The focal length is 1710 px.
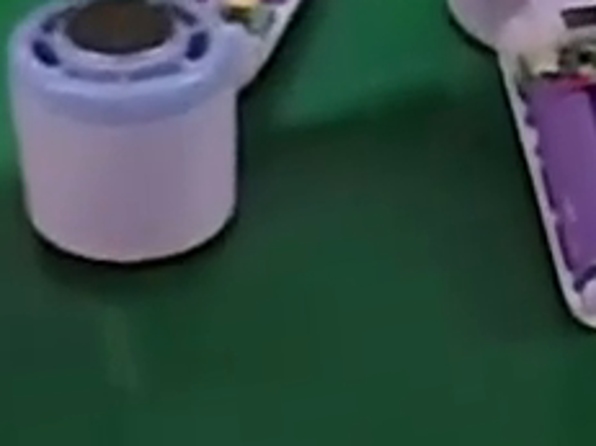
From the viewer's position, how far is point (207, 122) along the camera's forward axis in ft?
1.478

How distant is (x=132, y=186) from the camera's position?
439 millimetres

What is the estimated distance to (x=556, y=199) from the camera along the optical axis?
453 mm

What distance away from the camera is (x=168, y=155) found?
0.443 metres

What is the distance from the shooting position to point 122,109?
0.432 m

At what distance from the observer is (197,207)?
460mm

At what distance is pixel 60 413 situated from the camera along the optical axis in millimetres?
653

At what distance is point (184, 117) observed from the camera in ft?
1.448

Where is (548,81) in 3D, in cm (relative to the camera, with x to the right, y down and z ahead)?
(7.0, -4.0, 47.5)

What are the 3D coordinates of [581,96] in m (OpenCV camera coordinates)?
(0.079, -0.035, 0.471)

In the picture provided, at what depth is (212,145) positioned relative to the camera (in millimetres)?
455

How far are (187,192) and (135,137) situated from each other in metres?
0.027

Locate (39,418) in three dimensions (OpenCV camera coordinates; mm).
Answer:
(-95, 73, 652)
